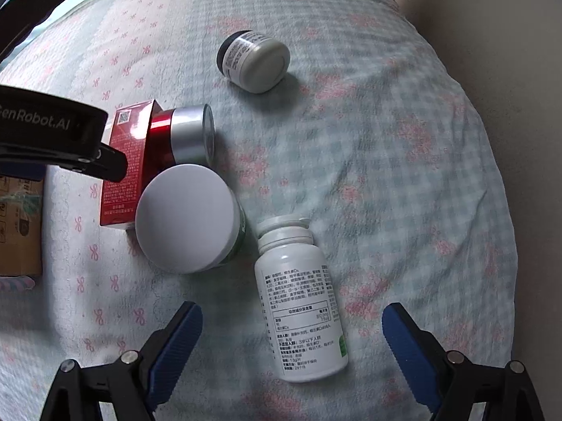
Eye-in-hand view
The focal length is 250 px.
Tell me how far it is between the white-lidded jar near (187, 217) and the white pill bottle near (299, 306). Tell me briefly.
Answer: Somewhere around 8.6 cm.
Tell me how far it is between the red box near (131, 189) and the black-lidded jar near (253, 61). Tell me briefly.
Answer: Somewhere around 13.7 cm.
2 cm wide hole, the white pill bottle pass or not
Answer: nope
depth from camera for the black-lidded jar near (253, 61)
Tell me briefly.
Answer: 15.7 cm.
